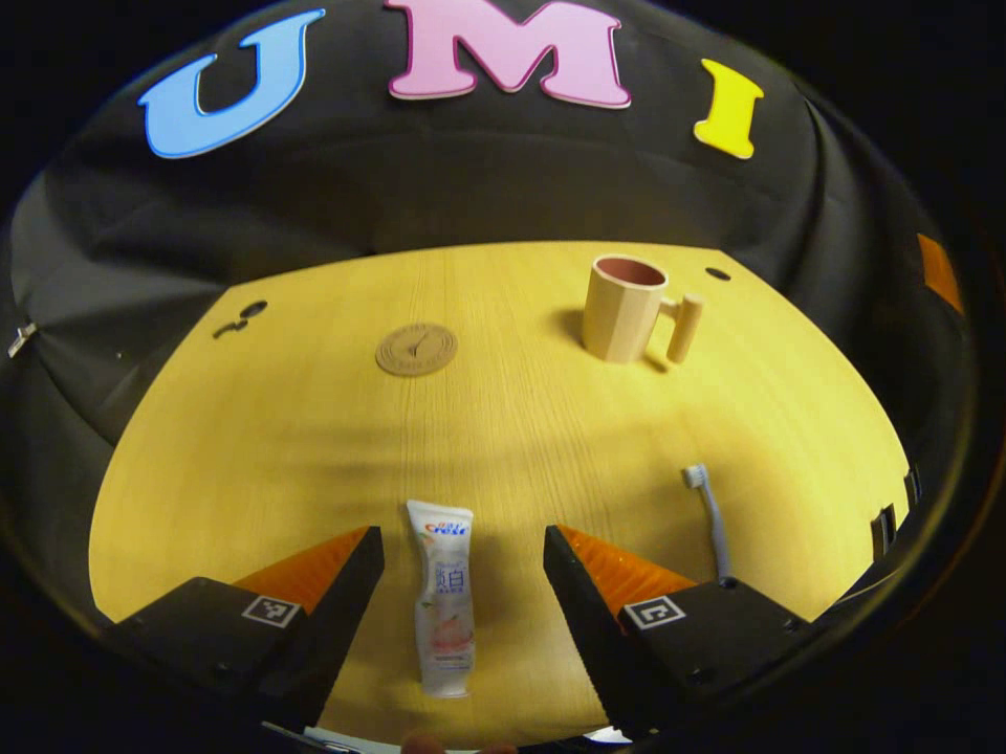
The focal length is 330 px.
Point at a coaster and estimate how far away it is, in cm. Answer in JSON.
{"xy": [416, 349], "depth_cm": 37.4}
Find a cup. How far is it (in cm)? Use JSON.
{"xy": [625, 308], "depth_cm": 29.0}
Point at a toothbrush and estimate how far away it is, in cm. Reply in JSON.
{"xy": [711, 517], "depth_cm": 20.0}
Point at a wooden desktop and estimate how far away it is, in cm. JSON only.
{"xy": [268, 440], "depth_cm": 28.4}
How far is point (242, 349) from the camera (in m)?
0.399
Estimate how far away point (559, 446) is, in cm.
26.9
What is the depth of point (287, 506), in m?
0.234
